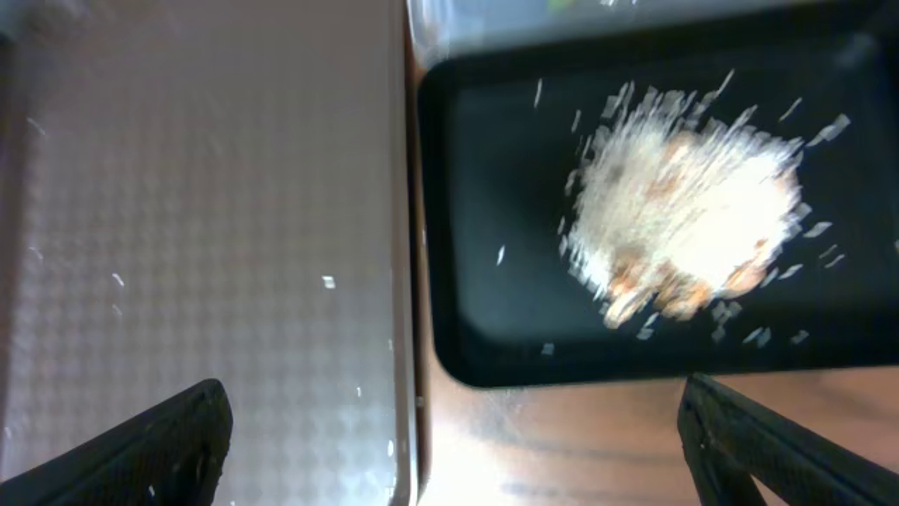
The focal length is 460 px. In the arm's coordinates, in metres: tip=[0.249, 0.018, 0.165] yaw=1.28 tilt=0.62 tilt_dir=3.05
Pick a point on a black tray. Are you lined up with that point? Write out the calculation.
Black tray: pixel (523, 335)
Spot straight below the gripper: (489, 365)
Gap right in the image ≈ 0.020 m
Gap up in the image ≈ 0.016 m
Image right, in the arm's axes = (cos(yaw), sin(yaw)) = (cos(1.28), sin(1.28)) = (0.287, 0.958)
Image up, in the arm's axes = (-sin(yaw), cos(yaw)) = (-0.958, 0.287)
Move = gap right × image right + gap up × image up = 0.020 × (0.287, 0.958) + 0.016 × (-0.958, 0.287) = (-0.010, 0.024) m
Goal = tip + move = (0.249, 0.018) + (-0.010, 0.024) = (0.239, 0.042) m
Length of the move = √((-0.010)² + 0.024²) = 0.026 m
Lined up (within 0.02 m)? 0.026 ≥ 0.02, so no
